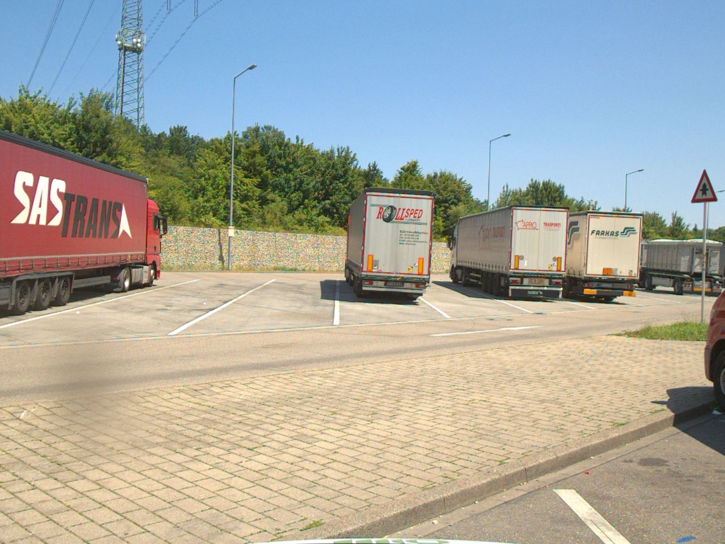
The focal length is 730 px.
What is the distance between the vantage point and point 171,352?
12244 millimetres

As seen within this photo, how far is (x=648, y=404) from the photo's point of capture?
797 cm

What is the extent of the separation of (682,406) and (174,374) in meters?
6.17

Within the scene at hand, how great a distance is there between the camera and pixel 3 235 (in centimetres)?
1618

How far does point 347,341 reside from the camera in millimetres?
14776

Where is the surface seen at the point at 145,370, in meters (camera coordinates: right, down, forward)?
(-2.98, 1.28, 10.01)

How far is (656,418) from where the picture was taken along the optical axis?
728 cm

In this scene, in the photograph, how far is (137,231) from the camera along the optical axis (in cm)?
2654

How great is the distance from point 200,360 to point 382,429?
5.54m

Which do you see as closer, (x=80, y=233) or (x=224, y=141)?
(x=80, y=233)

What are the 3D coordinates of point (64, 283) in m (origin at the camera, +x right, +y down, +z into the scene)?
(-8.24, 0.30, 20.13)

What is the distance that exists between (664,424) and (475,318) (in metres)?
15.2

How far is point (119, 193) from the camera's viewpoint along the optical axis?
964 inches

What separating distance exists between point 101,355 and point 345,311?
11613 mm

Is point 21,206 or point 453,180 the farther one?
point 453,180

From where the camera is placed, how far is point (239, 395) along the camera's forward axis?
7.65 m

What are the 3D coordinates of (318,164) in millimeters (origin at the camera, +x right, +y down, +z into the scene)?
(-3543, -8192, 58564)

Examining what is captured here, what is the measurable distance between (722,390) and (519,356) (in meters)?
3.51

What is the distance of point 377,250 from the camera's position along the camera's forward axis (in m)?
26.6

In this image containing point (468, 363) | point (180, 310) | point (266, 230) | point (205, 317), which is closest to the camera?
point (468, 363)

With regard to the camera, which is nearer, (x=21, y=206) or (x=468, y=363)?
(x=468, y=363)

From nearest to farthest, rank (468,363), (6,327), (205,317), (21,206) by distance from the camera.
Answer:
(468,363) < (6,327) < (21,206) < (205,317)

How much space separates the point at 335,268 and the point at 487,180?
69.2 ft
